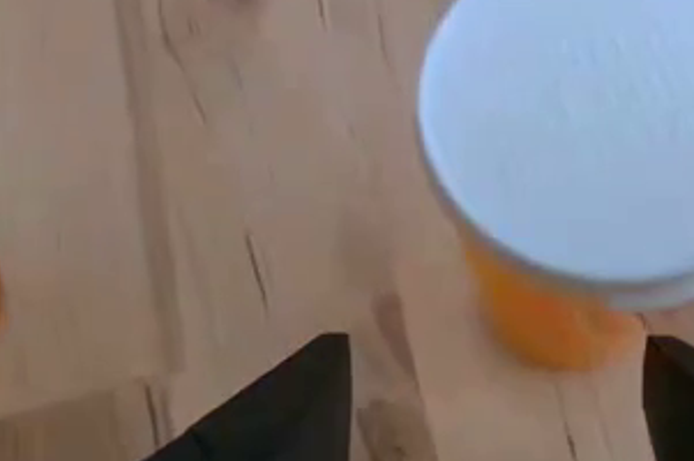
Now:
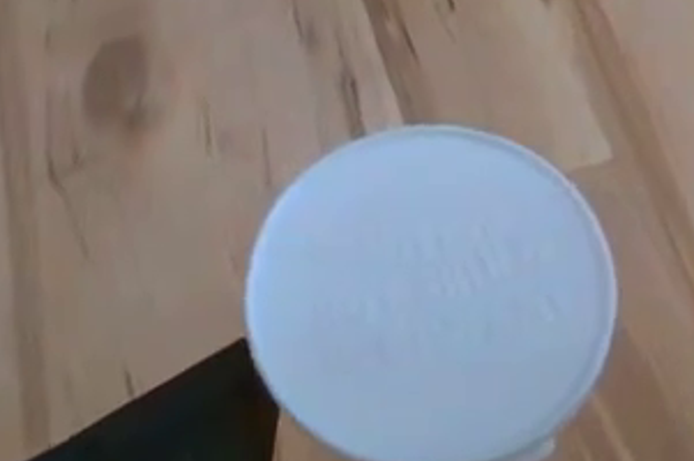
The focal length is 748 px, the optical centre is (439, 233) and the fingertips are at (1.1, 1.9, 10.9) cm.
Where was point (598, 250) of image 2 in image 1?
out of view
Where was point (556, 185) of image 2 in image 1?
out of view
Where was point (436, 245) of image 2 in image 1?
[614, 55]
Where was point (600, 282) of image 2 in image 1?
out of view
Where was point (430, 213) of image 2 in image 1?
[607, 21]
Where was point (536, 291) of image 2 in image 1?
out of view
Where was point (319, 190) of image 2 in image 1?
[488, 1]
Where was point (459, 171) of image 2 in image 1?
out of view
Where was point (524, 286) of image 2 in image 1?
out of view
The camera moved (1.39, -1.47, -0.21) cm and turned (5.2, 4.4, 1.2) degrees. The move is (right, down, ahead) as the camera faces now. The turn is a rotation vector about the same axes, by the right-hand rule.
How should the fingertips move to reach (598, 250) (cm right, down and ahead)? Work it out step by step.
Same point in image 1: out of view, so can't triangulate
Depth by eye ≈ 9.1 cm
Right of the camera = (x − centre x) × depth / focal length = (598 − 439) × 9.1 / 748 = 1.9 cm
Down from the camera = (y − centre y) × depth / focal length = (250 − 233) × 9.1 / 748 = 0.2 cm
Offset = (right, down, depth) − fingertips = (1.9, 0.2, 9.1) − (1.1, 1.9, 10.9) = (0.8, -1.7, -1.8) cm
Between the fingers? no
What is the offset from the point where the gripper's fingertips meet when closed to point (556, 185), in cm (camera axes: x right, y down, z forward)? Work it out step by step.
Same point in image 1: out of view, so can't triangulate
Depth by eye ≈ 9.5 cm
Right of the camera = (x − centre x) × depth / focal length = (556 − 439) × 9.5 / 748 = 1.5 cm
Down from the camera = (y − centre y) × depth / focal length = (185 − 233) × 9.5 / 748 = -0.6 cm
Offset = (right, down, depth) − fingertips = (1.5, -0.6, 9.5) − (1.1, 1.9, 10.9) = (0.4, -2.5, -1.4) cm
Between the fingers? no
